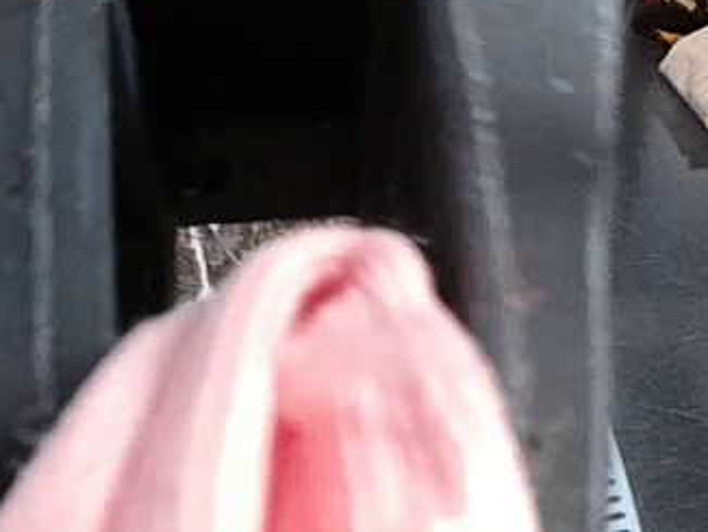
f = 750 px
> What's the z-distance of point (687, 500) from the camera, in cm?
42.3
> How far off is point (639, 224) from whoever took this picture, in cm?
53.5
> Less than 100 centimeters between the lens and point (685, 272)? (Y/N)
Y.
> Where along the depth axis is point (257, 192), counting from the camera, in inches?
4.2
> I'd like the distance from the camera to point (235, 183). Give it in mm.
106
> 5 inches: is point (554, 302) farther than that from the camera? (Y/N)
N.
